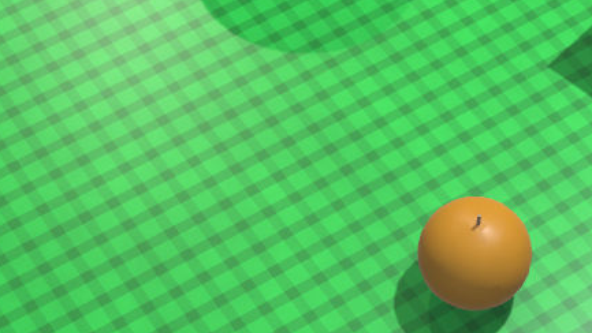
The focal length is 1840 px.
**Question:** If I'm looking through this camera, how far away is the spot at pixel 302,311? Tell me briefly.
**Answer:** Depth: 1.26 m.

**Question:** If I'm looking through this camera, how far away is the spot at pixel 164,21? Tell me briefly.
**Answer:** Depth: 1.41 m.

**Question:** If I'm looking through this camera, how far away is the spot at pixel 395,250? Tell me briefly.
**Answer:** Depth: 1.29 m.

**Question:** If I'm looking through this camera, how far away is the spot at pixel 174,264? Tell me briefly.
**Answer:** Depth: 1.29 m.

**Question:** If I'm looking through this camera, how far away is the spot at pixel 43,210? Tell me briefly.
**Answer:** Depth: 1.31 m.

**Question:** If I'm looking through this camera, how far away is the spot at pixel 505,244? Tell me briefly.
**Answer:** Depth: 1.21 m.

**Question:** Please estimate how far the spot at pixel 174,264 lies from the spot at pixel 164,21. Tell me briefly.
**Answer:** 0.22 m or so.

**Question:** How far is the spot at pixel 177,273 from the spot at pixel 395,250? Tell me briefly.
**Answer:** Around 0.15 m, point to point.

